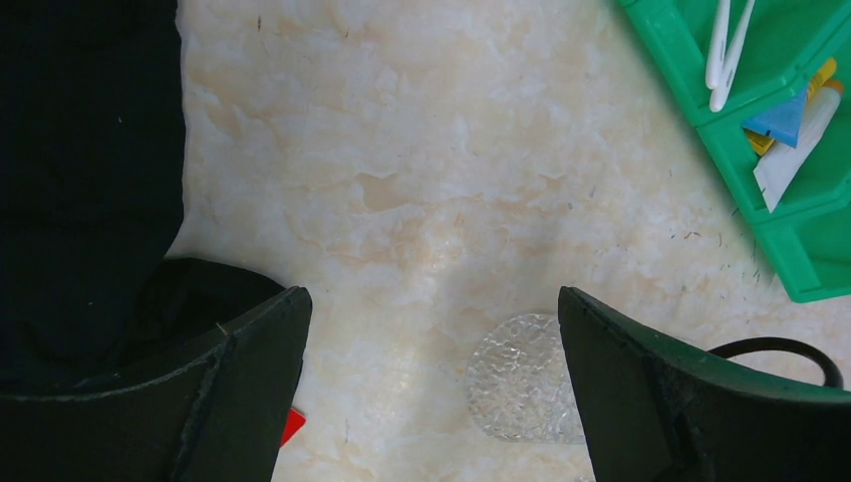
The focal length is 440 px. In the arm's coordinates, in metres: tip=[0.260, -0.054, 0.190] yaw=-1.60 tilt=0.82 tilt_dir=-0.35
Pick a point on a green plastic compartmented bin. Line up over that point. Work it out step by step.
Green plastic compartmented bin: at (799, 32)
Spot straight below the gripper: (353, 244)
Gap right in the image ≈ 0.352 m
Gap up in the image ≈ 0.171 m
Image right, in the arm's axes = (cos(yaw), sin(yaw)) = (cos(-1.60), sin(-1.60)) = (-0.029, -1.000)
Image up, in the arm's axes = (-sin(yaw), cos(yaw)) = (1.000, -0.029)
Move = gap right · image right + gap up · image up = 0.352 · (-0.029, -1.000) + 0.171 · (1.000, -0.029) = (0.161, -0.357) m
Goal = tip + move = (0.260, -0.054) + (0.161, -0.357) = (0.421, -0.411) m
Length of the move = √(0.161² + (-0.357)²) = 0.392 m
Lined up before the move (within 0.02 m)? 0.392 ≥ 0.02, so no
